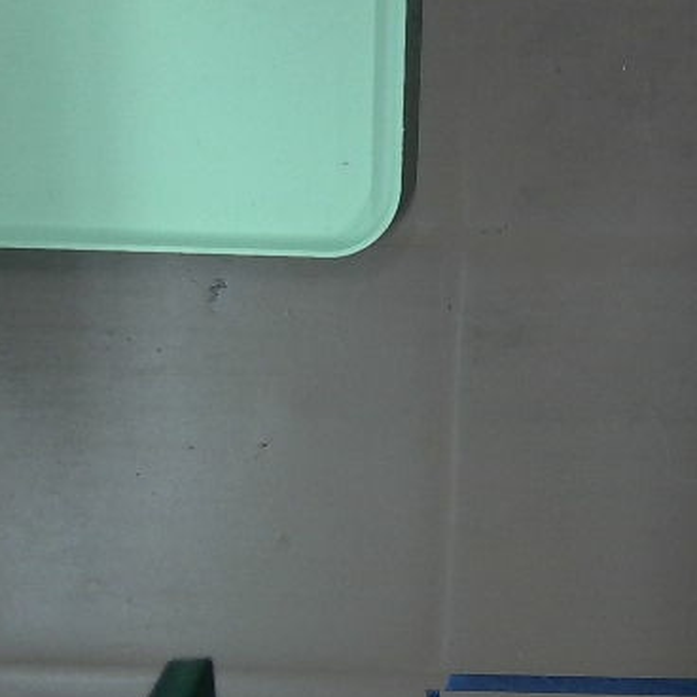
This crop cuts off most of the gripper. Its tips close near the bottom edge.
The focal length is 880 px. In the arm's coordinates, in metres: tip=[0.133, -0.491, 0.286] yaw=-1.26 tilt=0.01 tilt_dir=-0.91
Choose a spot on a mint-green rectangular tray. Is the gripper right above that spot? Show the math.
Mint-green rectangular tray: pixel (89, 74)
Where the gripper would land: (435, 410)
Gap right in the image ≈ -0.160 m
Gap up in the image ≈ 0.167 m
Image right, in the arm's axes = (cos(yaw), sin(yaw)) = (cos(-1.26), sin(-1.26)) = (0.306, -0.952)
Image up, in the arm's axes = (-sin(yaw), cos(yaw)) = (0.952, 0.306)
Move = gap right × image right + gap up × image up = -0.160 × (0.306, -0.952) + 0.167 × (0.952, 0.306) = (0.110, 0.203) m
Target = tip + move = (0.133, -0.491) + (0.110, 0.203) = (0.243, -0.288) m
Distance to move = √(0.110² + 0.203²) = 0.231 m
Lined up (within 0.02 m)? 0.231 ≥ 0.02, so no
